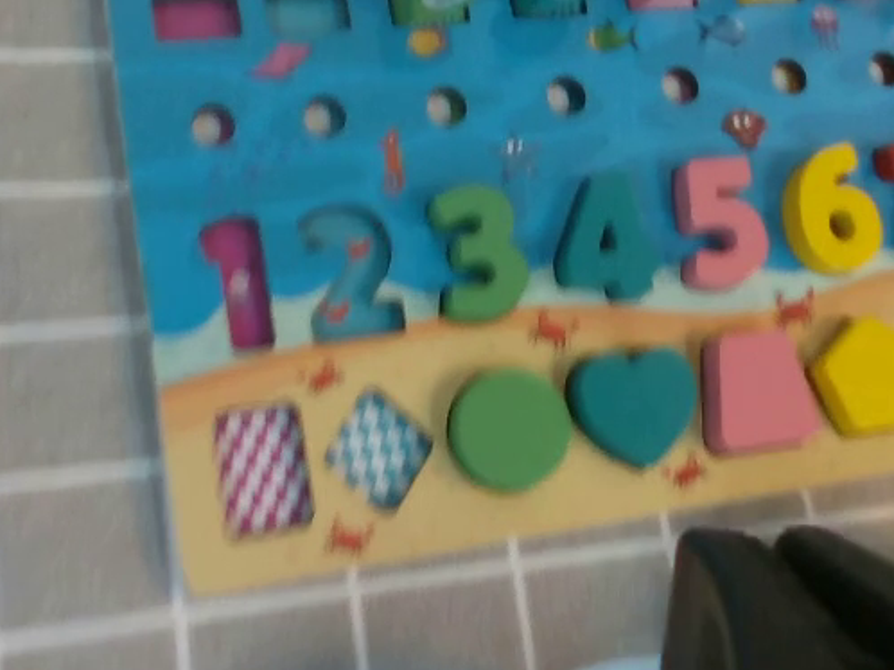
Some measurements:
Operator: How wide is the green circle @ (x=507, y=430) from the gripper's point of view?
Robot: 3.5 centimetres
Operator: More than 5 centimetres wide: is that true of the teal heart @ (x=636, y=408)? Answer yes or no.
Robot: no
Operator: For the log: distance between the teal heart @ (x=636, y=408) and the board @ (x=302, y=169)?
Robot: 11.8 centimetres
